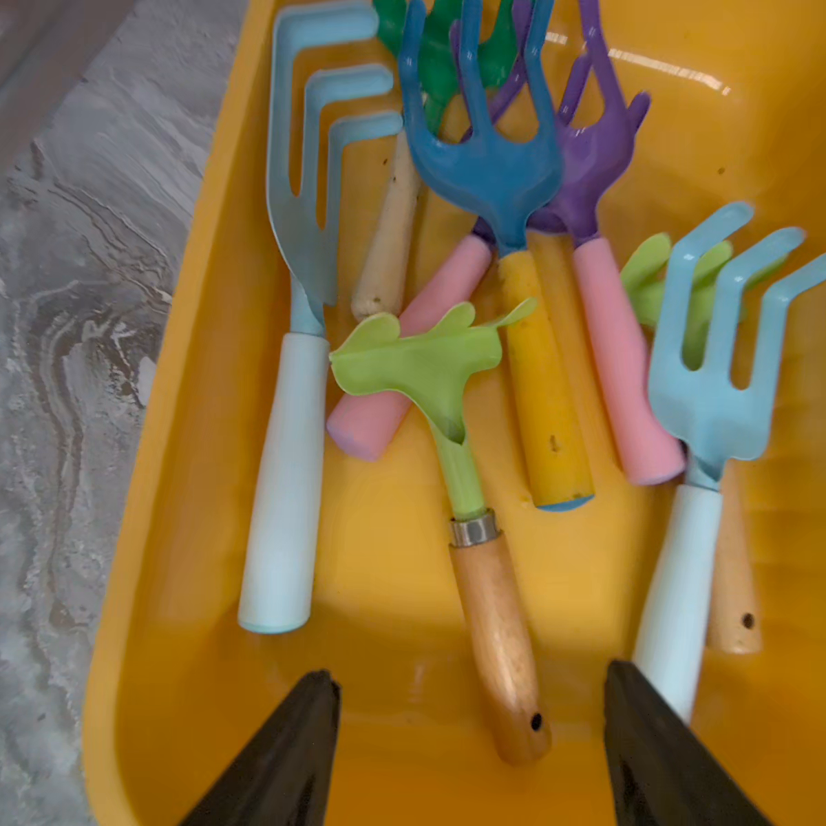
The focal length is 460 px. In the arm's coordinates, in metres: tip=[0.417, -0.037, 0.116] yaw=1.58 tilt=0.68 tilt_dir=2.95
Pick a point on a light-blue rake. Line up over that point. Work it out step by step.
Light-blue rake: at (713, 401)
Spot straight below the gripper: (433, 603)
Error right in the image ≈ 0.116 m
Error up in the image ≈ 0.076 m
Image right, in the arm's axes = (cos(yaw), sin(yaw)) = (cos(1.58), sin(1.58)) = (-0.009, 1.000)
Image up, in the arm's axes = (-sin(yaw), cos(yaw)) = (-1.000, -0.009)
Move = error right × image right + error up × image up = 0.116 × (-0.009, 1.000) + 0.076 × (-1.000, -0.009) = (-0.077, 0.115) m
Goal = tip + move = (0.417, -0.037) + (-0.077, 0.115) = (0.340, 0.078) m
Distance to move = √((-0.077)² + 0.115²) = 0.138 m
Lined up to begin with (within 0.02 m)? 0.138 ≥ 0.02, so no
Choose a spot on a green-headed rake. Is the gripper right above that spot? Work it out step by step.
Green-headed rake: at (491, 629)
Spot straight below the gripper: (433, 603)
Error right in the image ≈ 0.021 m
Error up in the image ≈ -0.006 m
Image right, in the arm's axes = (cos(yaw), sin(yaw)) = (cos(1.58), sin(1.58)) = (-0.009, 1.000)
Image up, in the arm's axes = (-sin(yaw), cos(yaw)) = (-1.000, -0.009)
Move = error right × image right + error up × image up = 0.021 × (-0.009, 1.000) + (-0.006) × (-1.000, -0.009) = (0.006, 0.021) m
Goal = tip + move = (0.417, -0.037) + (0.006, 0.021) = (0.423, -0.016) m
Distance to move = √(0.006² + 0.021²) = 0.022 m
Lined up (within 0.02 m)? 0.022 ≥ 0.02, so no
